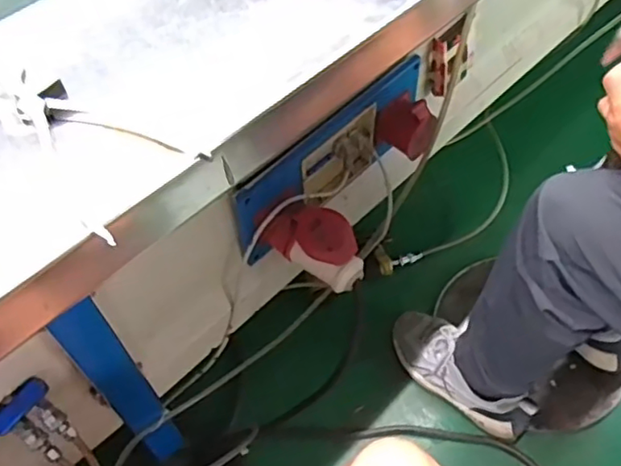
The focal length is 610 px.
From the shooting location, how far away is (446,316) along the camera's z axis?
43.90 inches

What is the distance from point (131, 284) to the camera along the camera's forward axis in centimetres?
72.1

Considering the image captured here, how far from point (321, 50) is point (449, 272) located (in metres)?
0.863

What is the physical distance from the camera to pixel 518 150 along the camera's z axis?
1.269 m

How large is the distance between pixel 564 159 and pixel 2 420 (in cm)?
108.6

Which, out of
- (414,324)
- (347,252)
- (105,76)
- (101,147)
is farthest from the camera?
(414,324)

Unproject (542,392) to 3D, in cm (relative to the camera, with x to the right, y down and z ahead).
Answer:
(40.0, 27.4, 105.3)

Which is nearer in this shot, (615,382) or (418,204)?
(615,382)

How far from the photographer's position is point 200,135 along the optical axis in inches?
17.22

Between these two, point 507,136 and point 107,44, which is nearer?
point 107,44

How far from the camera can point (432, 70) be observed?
0.955 meters

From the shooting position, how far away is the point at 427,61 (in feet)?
3.081

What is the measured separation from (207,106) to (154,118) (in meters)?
0.040

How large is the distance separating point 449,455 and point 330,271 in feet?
1.444

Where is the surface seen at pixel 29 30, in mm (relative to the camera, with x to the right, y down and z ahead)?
(-241, -173, 521)

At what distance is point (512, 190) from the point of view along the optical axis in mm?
1283

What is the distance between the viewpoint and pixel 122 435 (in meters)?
0.824

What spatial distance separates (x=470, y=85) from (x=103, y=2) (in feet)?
2.265

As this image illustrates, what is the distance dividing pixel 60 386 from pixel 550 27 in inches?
45.43

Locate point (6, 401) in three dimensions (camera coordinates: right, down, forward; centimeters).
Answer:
(-33.4, 18.4, 66.7)

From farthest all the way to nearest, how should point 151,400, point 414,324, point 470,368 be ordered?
point 414,324
point 470,368
point 151,400

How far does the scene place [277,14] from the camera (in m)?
0.522

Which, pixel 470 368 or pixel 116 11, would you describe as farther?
pixel 470 368
